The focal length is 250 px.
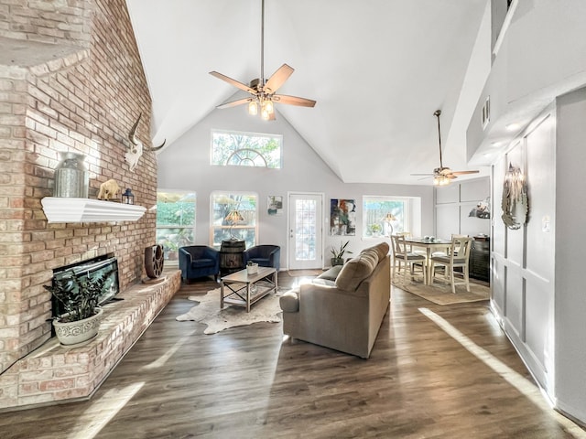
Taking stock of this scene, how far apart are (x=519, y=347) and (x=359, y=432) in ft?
6.65

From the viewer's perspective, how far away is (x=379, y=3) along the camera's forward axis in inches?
122

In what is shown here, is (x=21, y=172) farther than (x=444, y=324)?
No

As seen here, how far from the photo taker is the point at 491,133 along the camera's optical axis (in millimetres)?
2482

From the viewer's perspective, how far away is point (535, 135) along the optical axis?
2.15 metres

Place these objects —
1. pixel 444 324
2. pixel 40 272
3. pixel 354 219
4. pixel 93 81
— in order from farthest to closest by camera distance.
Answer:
pixel 354 219 → pixel 444 324 → pixel 93 81 → pixel 40 272

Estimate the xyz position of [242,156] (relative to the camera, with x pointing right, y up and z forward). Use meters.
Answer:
(-1.23, 1.52, 5.96)

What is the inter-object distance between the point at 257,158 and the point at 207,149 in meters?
1.17

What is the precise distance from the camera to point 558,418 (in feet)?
5.43

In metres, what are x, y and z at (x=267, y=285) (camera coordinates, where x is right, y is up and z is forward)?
(-0.43, -1.13, 4.18)

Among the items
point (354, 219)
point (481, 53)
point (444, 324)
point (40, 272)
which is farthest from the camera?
point (354, 219)

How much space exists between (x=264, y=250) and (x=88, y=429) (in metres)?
4.18

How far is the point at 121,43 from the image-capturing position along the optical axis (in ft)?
9.59

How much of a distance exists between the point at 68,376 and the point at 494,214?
15.7ft

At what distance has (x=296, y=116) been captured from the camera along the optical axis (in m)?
5.61

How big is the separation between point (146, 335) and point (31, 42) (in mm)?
2820

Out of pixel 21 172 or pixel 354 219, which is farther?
pixel 354 219

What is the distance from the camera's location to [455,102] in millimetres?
4320

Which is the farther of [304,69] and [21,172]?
[304,69]

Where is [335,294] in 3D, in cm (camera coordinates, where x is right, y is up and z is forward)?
(42, -74, 243)

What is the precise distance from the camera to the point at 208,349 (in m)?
2.45

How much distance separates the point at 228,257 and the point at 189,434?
3.50 m

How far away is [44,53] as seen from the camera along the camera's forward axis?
187 cm
